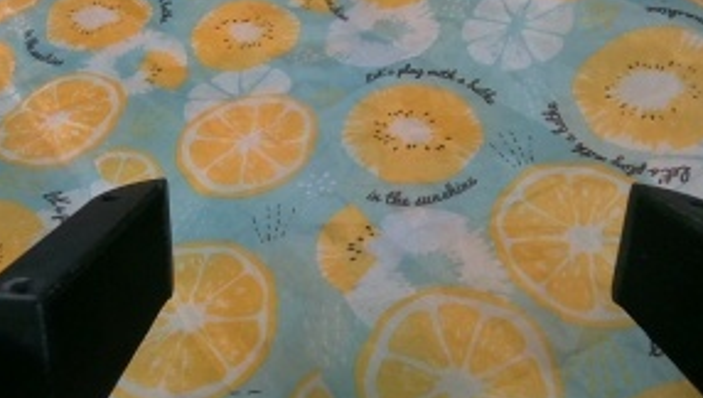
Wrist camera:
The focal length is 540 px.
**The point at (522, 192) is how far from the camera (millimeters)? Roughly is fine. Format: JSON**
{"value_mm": 172}

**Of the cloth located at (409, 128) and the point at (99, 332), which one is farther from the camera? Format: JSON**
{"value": "cloth located at (409, 128)"}

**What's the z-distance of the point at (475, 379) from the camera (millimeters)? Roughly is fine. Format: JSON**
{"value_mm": 140}

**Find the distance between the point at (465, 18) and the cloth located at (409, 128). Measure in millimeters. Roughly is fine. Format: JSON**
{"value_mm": 68}

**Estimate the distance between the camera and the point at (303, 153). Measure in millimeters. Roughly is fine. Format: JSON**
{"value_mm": 188}

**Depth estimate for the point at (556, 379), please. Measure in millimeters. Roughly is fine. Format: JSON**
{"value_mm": 139}

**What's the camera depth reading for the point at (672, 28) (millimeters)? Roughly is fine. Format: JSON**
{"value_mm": 206}

